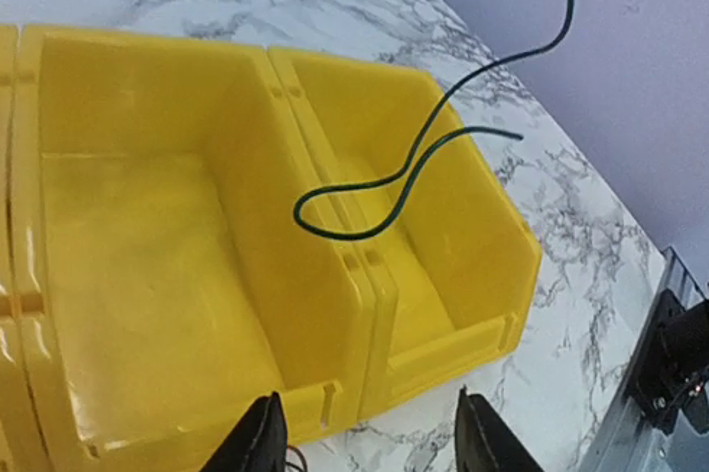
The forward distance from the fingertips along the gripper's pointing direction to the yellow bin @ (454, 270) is 0.174 metres.
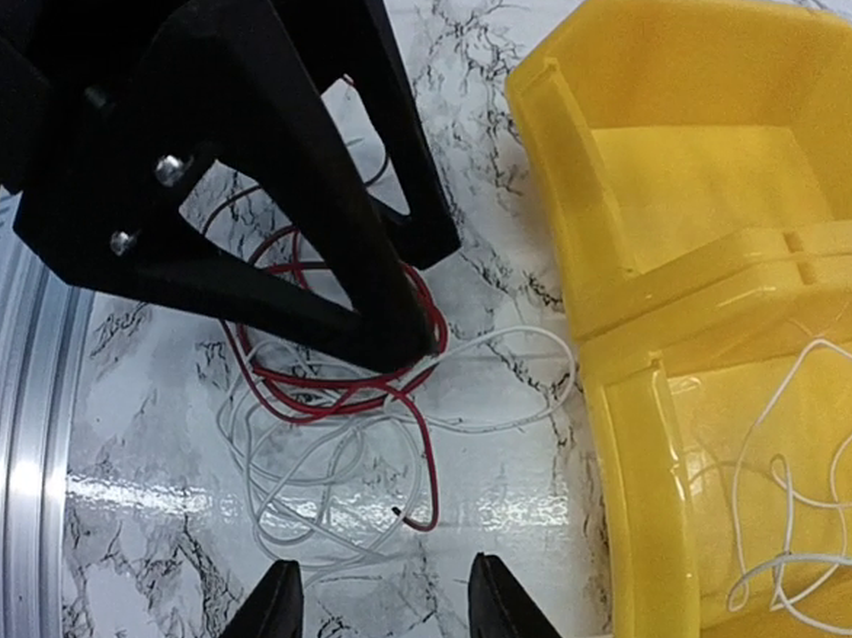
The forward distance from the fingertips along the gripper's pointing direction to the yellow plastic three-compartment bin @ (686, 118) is 0.161 metres.
